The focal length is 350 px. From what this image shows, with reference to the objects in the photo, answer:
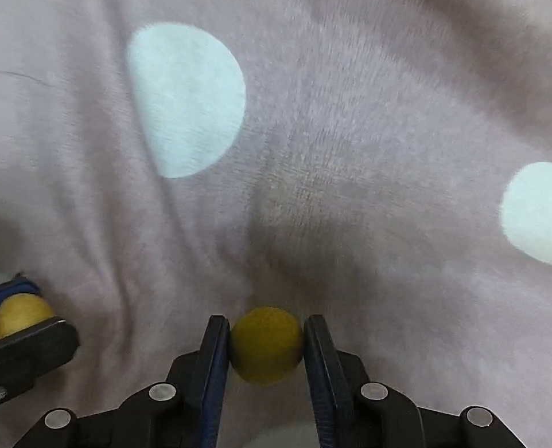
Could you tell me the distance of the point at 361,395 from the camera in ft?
0.247

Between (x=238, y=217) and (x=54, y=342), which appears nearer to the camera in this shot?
(x=54, y=342)

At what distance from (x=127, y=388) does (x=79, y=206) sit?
89 mm

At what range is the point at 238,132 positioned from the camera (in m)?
0.146

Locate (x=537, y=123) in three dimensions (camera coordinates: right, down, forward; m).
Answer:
(0.132, -0.052, 0.137)

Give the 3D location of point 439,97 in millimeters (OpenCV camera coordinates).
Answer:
(78, -61, 148)

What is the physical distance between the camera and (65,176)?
0.482ft

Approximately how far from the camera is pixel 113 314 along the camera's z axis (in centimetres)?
14.5

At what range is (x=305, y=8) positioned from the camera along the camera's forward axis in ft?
0.466

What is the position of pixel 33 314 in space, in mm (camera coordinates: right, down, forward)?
(-87, 32, 101)

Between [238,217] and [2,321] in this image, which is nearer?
[2,321]

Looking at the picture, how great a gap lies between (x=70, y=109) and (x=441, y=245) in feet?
0.609

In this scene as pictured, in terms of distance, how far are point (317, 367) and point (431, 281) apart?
70 mm

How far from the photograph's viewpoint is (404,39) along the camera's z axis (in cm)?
13.9

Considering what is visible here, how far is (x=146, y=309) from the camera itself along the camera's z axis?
0.514ft

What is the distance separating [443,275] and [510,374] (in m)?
0.054

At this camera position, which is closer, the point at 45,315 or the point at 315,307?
the point at 45,315

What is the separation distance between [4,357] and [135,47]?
138mm

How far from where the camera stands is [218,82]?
143mm

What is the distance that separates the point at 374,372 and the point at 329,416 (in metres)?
0.069

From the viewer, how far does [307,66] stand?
0.147 m
